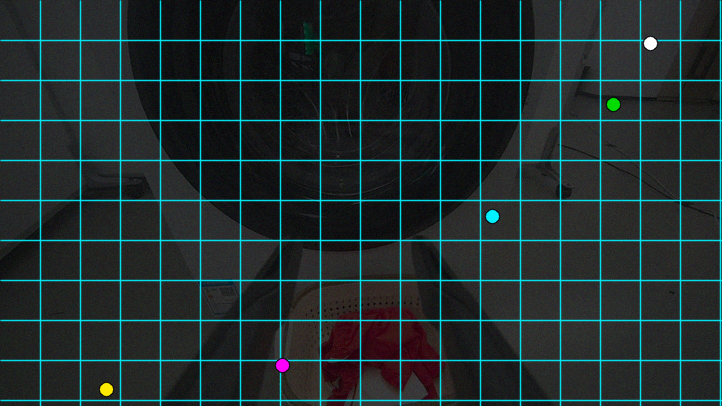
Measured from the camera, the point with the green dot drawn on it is 2554 mm away.
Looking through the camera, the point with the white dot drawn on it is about 2365 mm away.
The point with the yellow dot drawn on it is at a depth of 476 mm.
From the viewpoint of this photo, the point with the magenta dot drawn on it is 369 mm away.
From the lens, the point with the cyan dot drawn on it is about 509 mm away.
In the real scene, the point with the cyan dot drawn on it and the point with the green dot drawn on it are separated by 3199 mm, point to point.
